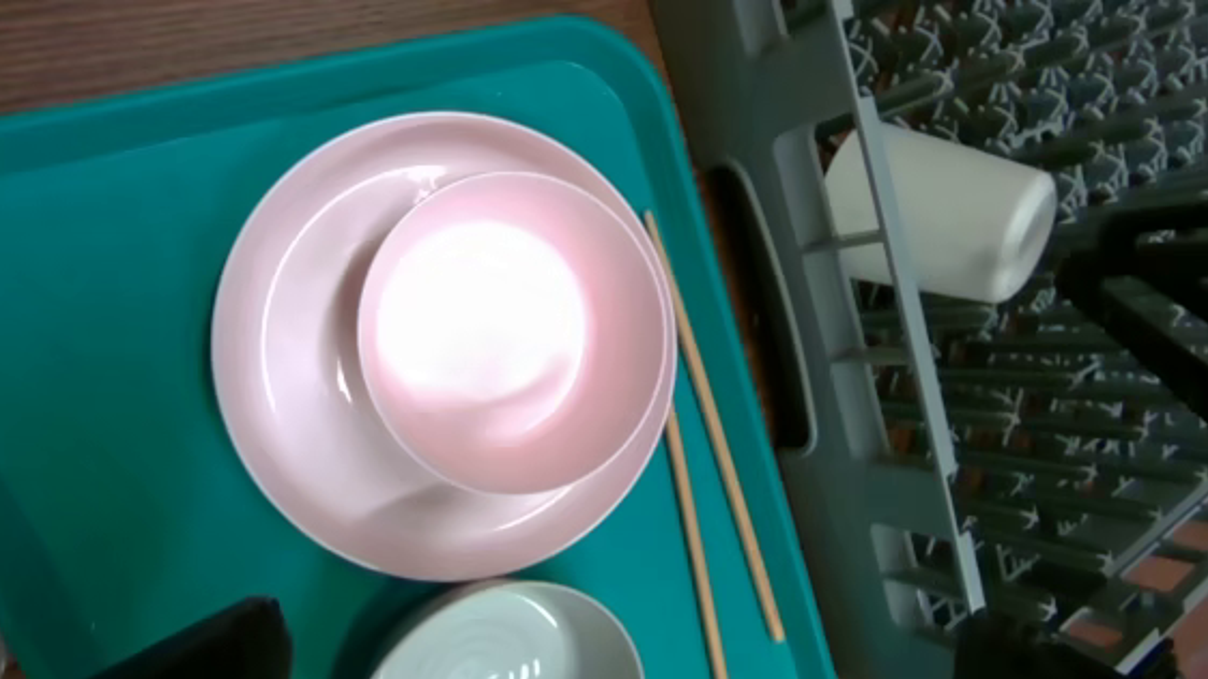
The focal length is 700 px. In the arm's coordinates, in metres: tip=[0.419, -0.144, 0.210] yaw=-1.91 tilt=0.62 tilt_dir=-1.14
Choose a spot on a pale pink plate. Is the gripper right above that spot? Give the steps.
Pale pink plate: pixel (415, 527)
Going straight down, the gripper lands at: (386, 453)
Offset right in the image ≈ 0.011 m
Offset up in the image ≈ -0.031 m
Image right, in the arm's axes = (cos(yaw), sin(yaw)) = (cos(-1.91), sin(-1.91)) = (-0.333, -0.943)
Image up, in the arm's axes = (-sin(yaw), cos(yaw)) = (0.943, -0.333)
Move = offset right × image right + offset up × image up = 0.011 × (-0.333, -0.943) + (-0.031) × (0.943, -0.333) = (-0.033, 0.000) m
New position = tip + move = (0.419, -0.144) + (-0.033, 0.000) = (0.386, -0.144) m
Length of the move = √((-0.033)² + 0.000²) = 0.033 m
Lined up (within 0.02 m)? 0.033 ≥ 0.02, so no
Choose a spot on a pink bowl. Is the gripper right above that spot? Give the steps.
Pink bowl: pixel (516, 344)
Going straight down, the gripper lands at: (386, 453)
Offset right in the image ≈ 0.054 m
Offset up in the image ≈ 0.043 m
Image right, in the arm's axes = (cos(yaw), sin(yaw)) = (cos(-1.91), sin(-1.91)) = (-0.333, -0.943)
Image up, in the arm's axes = (-sin(yaw), cos(yaw)) = (0.943, -0.333)
Move = offset right × image right + offset up × image up = 0.054 × (-0.333, -0.943) + 0.043 × (0.943, -0.333) = (0.023, -0.065) m
New position = tip + move = (0.419, -0.144) + (0.023, -0.065) = (0.442, -0.209) m
Length of the move = √(0.023² + (-0.065)²) = 0.069 m
Lined up (within 0.02 m)? 0.069 ≥ 0.02, so no
